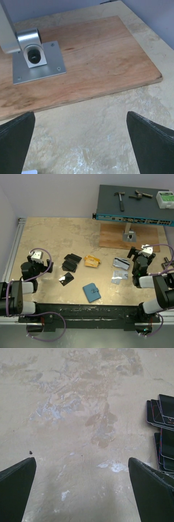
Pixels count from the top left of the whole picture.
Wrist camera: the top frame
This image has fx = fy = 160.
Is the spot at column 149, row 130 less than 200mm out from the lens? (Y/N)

Y

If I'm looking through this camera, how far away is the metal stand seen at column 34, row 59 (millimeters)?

275mm

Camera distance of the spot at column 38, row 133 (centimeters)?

24.3cm

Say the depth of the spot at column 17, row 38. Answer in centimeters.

25.8cm

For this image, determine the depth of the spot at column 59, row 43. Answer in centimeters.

36.0cm

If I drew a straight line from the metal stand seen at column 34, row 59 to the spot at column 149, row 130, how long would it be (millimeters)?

232mm

